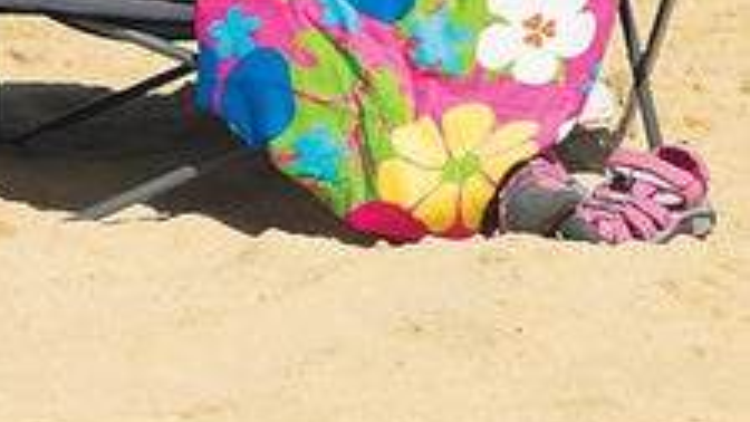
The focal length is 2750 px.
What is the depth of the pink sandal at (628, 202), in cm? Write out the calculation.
Edge pixels: (559, 228), (716, 221)
True size ~ 24.8 cm
Size in the image = sqrt((716 - 559)**2 + (228 - 221)**2) = 157 px
Depth = focal length * true size / size in the image = 2750 * 24.8 / 157 = 434.4 cm
